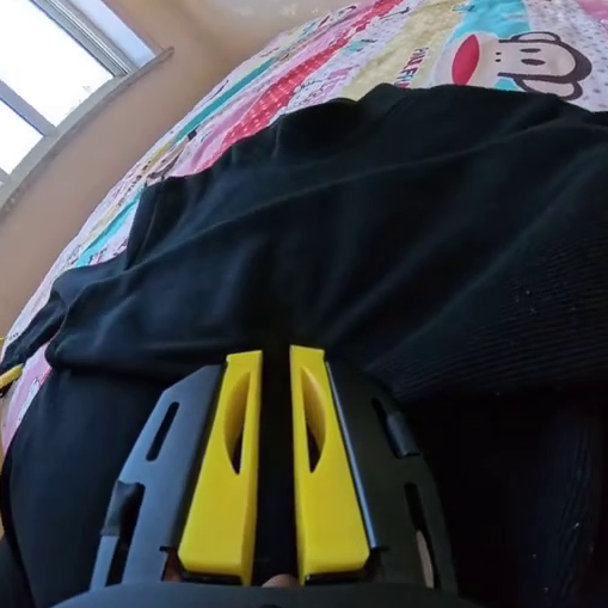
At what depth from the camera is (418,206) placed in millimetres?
173

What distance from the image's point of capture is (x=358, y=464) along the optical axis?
73 mm

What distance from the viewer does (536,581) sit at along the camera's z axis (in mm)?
67

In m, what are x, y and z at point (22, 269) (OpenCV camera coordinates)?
(-1.133, -0.196, 1.071)

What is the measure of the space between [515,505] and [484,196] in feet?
0.460

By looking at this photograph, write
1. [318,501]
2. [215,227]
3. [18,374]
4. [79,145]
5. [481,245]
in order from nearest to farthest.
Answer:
[318,501] → [481,245] → [215,227] → [18,374] → [79,145]

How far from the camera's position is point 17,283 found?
106.0 cm

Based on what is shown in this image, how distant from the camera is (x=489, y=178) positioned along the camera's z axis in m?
0.162

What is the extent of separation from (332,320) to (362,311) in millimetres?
16

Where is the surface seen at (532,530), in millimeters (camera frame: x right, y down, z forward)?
(77, 68, 78)

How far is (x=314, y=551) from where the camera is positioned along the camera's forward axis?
5.4 cm

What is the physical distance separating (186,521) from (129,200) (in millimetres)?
764

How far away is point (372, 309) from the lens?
152 millimetres

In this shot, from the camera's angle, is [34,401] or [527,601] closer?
[527,601]

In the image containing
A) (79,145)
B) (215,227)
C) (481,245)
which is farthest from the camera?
(79,145)

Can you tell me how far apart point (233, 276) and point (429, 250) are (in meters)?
0.115

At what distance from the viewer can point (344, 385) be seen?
99mm

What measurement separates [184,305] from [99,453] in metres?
0.118

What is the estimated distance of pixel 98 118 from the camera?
120.9cm

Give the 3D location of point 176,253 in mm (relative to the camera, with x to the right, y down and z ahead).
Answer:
(-101, -43, 258)

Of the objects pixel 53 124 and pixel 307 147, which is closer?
pixel 307 147

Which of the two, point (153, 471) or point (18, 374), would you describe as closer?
point (153, 471)

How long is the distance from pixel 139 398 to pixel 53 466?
0.111 metres
